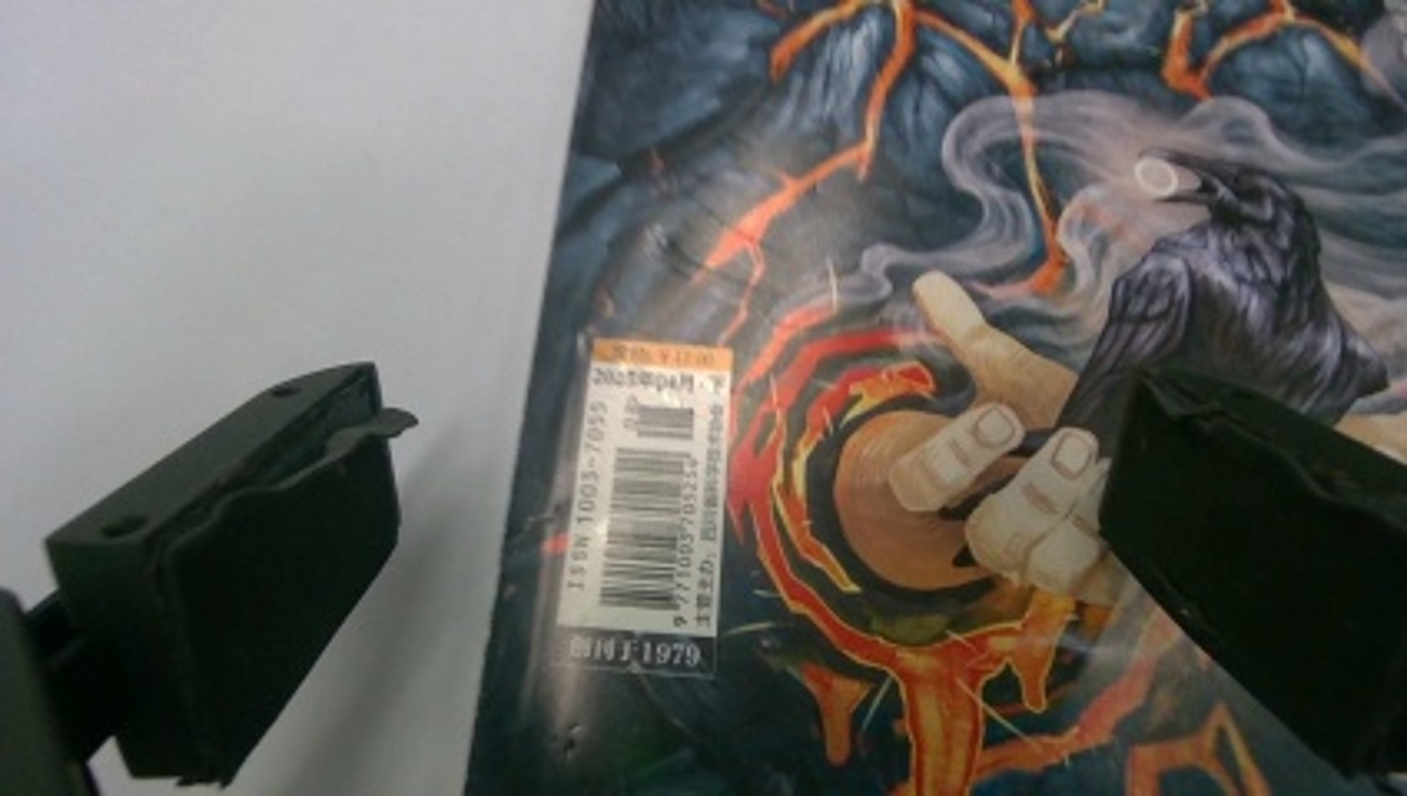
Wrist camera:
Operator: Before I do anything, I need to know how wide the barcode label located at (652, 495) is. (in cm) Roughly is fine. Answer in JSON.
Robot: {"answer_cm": 2}
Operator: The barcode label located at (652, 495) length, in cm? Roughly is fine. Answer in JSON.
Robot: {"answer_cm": 4}
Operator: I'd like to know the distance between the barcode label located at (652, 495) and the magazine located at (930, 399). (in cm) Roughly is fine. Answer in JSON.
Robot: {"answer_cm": 4}
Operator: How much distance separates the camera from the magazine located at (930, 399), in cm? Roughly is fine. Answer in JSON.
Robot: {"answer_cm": 10}
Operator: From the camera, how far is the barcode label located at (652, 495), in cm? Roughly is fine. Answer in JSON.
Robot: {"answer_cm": 9}
